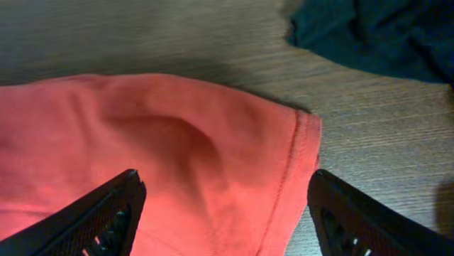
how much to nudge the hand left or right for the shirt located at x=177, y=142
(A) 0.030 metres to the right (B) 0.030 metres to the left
B
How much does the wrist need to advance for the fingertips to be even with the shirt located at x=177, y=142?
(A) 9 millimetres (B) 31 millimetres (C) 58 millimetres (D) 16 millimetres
C
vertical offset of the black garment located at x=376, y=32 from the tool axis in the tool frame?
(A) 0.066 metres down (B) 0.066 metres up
B
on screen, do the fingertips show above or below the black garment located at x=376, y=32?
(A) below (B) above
A
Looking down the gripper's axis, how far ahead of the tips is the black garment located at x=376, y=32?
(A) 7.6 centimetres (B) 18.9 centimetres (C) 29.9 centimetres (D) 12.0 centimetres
A
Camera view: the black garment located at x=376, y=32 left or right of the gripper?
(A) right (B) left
A
